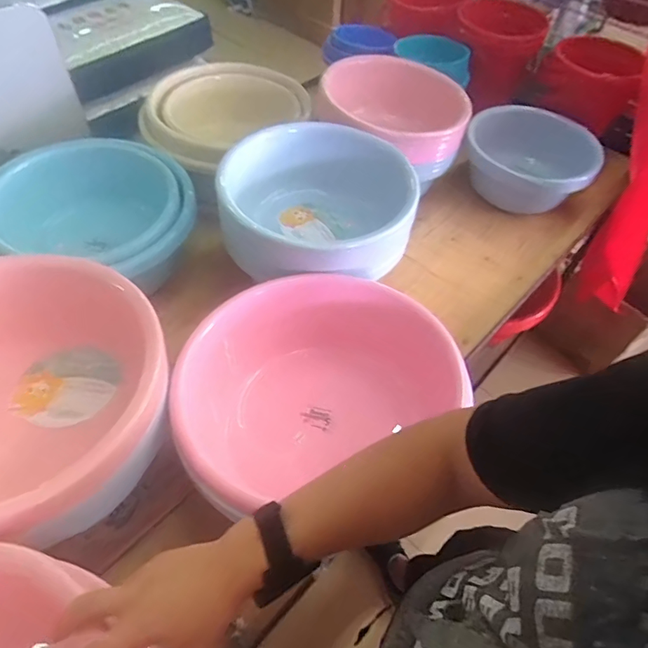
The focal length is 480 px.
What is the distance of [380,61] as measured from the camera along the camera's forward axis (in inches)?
44.18

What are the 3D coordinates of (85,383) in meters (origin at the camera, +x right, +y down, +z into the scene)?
(-0.355, 0.089, 0.712)

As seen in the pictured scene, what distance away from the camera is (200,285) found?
102.5 centimetres

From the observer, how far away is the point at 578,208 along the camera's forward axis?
1344 millimetres

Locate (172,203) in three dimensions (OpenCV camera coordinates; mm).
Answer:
(-318, -255, 1008)

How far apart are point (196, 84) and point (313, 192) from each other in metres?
0.466

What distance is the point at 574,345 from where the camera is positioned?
181.4 cm

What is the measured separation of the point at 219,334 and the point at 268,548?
0.383 metres

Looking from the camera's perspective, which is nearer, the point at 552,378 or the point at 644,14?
the point at 644,14

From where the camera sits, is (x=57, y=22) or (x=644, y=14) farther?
(x=57, y=22)

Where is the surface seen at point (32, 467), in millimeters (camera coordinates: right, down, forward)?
(-407, 200, 669)

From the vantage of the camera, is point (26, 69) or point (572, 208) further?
point (572, 208)

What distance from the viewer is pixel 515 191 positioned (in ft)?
3.880

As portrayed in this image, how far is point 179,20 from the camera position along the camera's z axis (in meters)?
2.448

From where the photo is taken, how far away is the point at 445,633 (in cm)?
36.5

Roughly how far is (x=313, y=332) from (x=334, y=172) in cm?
38.7

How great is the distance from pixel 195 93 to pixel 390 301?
2.765ft

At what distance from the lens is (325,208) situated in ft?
3.437

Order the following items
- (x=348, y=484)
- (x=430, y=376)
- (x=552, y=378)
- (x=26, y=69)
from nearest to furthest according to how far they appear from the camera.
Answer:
(x=348, y=484) < (x=430, y=376) < (x=26, y=69) < (x=552, y=378)

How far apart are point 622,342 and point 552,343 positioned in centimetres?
22.8

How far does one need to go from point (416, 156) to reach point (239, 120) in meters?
0.499

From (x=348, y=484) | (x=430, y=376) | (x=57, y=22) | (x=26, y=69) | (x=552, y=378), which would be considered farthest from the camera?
(x=57, y=22)

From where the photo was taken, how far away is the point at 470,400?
2.146ft
